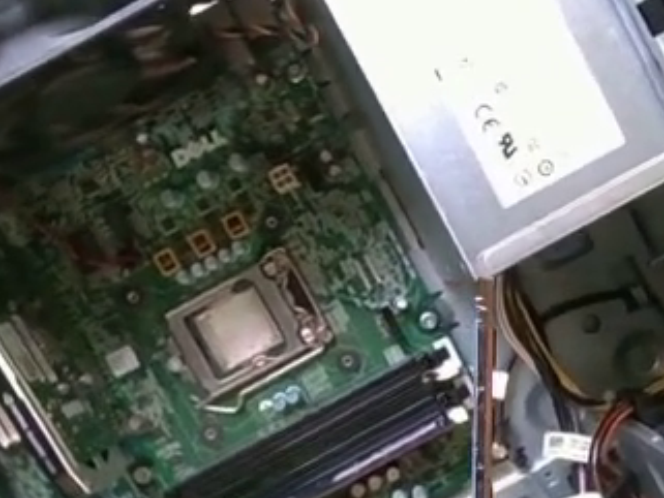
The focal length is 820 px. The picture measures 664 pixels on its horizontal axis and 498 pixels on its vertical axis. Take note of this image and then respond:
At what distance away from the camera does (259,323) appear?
1.286ft

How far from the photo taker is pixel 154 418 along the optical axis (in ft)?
1.307

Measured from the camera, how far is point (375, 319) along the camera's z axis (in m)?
0.393

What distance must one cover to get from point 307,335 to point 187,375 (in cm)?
6.0

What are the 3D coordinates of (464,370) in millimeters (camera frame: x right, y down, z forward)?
(64, 58, 385)

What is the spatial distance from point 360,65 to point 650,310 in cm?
22.1

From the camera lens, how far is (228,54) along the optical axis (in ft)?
1.194

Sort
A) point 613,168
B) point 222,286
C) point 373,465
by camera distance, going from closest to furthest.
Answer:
point 613,168 < point 373,465 < point 222,286

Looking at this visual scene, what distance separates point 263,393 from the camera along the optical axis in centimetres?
39.6

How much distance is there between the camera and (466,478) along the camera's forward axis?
0.389 m

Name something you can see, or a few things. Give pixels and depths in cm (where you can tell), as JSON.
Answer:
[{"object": "processor socket", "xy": [238, 325], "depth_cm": 39.2}, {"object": "ram", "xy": [485, 416]}]

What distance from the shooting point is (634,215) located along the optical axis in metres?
0.396

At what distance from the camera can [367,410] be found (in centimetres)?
38.6

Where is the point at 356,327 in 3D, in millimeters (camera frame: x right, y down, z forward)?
(12, 38, 394)

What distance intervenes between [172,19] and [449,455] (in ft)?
0.761

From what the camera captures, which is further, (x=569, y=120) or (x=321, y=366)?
(x=321, y=366)

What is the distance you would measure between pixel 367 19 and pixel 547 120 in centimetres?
6.2

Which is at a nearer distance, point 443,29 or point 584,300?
point 443,29
